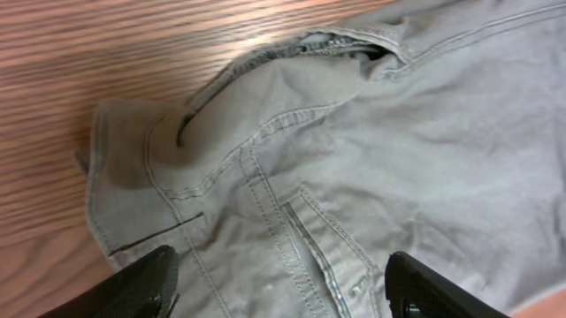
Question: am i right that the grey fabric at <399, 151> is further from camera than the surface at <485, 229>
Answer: No

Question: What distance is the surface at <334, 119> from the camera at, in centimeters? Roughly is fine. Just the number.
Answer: 19

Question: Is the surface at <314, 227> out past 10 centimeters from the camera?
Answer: Yes

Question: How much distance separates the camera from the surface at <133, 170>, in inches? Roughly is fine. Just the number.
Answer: 6

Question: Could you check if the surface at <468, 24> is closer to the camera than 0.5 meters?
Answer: Yes

